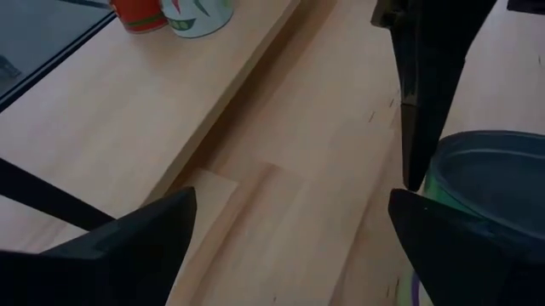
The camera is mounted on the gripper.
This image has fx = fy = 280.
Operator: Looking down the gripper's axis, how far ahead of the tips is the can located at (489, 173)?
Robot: around 7 mm
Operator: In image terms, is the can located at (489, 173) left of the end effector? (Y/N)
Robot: N
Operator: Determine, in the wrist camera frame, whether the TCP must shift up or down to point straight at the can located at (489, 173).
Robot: up
